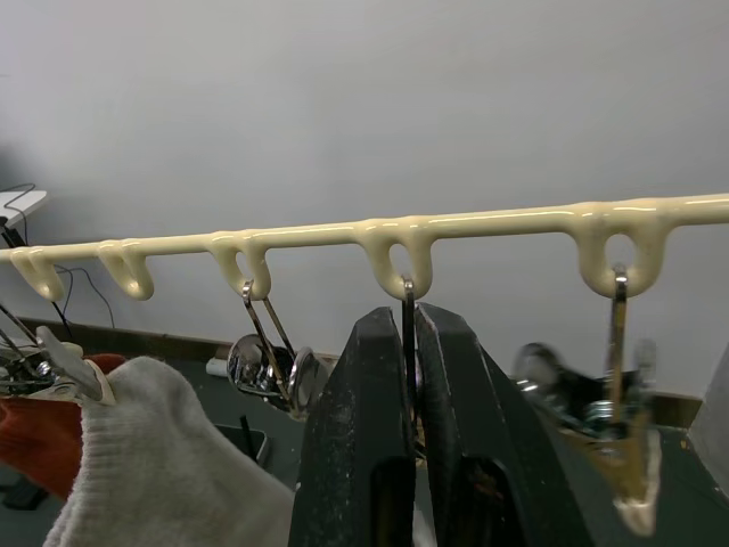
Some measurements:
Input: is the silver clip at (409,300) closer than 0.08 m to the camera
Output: No
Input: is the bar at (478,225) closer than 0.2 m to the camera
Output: Yes
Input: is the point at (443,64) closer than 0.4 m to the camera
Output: No
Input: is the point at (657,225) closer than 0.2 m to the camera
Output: Yes
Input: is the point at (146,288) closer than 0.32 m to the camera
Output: Yes
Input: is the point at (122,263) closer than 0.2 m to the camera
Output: Yes
